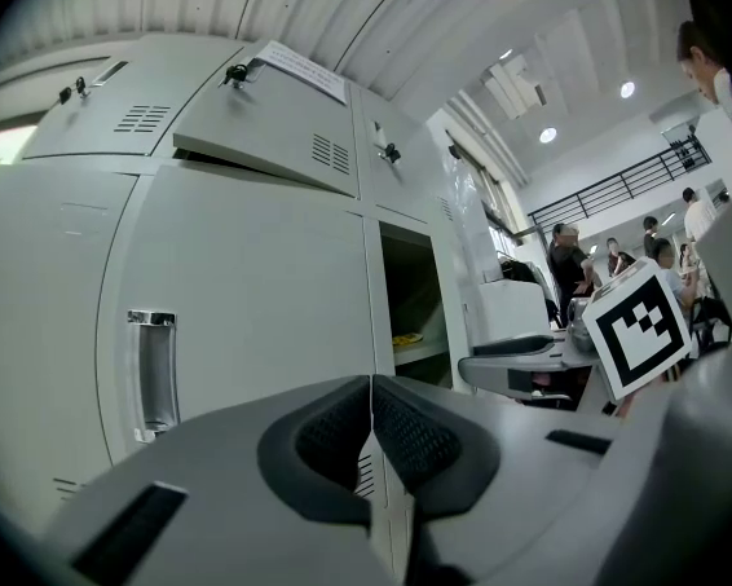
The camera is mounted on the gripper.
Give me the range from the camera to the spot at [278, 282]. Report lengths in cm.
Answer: 18.9
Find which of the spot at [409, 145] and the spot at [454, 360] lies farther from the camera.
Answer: spot at [409, 145]
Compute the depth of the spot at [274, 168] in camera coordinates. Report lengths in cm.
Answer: 20.3
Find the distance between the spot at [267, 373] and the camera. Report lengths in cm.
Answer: 17.0
